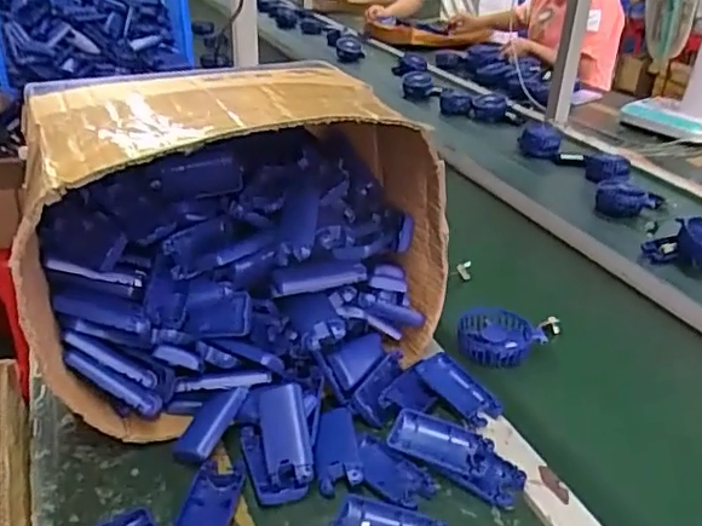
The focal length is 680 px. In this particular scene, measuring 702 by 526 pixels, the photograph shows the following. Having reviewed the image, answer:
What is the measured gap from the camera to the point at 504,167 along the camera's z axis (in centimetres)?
150.9

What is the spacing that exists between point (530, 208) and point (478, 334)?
42.1 cm

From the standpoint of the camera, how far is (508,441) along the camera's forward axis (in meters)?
0.666

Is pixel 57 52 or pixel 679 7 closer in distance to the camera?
pixel 679 7

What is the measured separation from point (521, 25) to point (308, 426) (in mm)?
2160

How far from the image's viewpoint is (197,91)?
0.689 meters

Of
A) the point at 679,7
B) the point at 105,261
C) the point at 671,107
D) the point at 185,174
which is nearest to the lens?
the point at 105,261

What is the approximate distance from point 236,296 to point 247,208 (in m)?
0.091

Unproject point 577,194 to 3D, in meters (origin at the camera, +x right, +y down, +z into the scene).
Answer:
(0.480, -0.145, 1.408)

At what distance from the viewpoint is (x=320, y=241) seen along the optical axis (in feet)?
2.291

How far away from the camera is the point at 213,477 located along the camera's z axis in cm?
61.2

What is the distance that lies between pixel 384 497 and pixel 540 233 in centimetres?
66.1

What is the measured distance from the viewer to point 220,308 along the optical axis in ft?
2.287

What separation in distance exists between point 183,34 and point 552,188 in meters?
1.100

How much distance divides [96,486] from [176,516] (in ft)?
0.290

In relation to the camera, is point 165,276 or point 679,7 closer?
point 165,276

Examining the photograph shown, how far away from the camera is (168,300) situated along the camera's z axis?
0.680 m

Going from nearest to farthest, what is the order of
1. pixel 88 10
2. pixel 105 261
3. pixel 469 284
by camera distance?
pixel 105 261 < pixel 469 284 < pixel 88 10

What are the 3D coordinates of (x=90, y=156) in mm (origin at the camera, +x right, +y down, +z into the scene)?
(-206, -84, 553)

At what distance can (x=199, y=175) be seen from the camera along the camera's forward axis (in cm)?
72.5

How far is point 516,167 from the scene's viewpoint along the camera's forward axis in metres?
1.495

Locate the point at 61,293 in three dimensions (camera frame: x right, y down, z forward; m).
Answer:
(-0.275, 0.029, 0.662)

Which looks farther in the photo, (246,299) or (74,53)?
(74,53)
